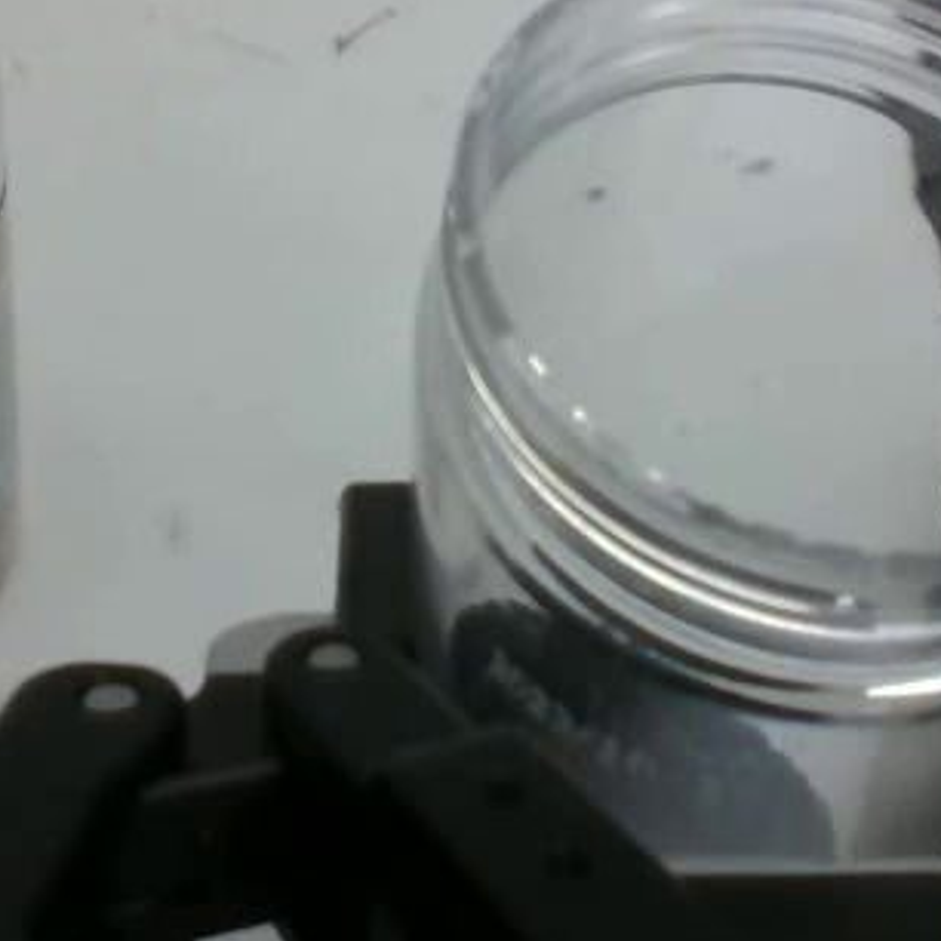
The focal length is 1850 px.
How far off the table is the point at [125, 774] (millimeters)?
191

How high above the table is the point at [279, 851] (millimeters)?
180

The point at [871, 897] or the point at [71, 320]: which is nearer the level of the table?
point at [71, 320]

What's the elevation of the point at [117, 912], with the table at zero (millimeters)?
184

